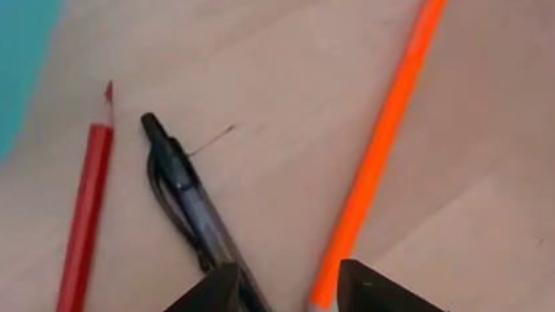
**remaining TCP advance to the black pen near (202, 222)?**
3.2 cm.

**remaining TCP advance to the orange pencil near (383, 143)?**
6.1 cm.

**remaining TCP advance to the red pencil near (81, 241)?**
2.4 cm.

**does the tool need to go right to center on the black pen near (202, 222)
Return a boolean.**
False

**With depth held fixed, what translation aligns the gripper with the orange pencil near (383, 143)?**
4.3 cm right; 2.3 cm up.

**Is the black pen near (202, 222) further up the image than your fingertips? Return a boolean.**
True.

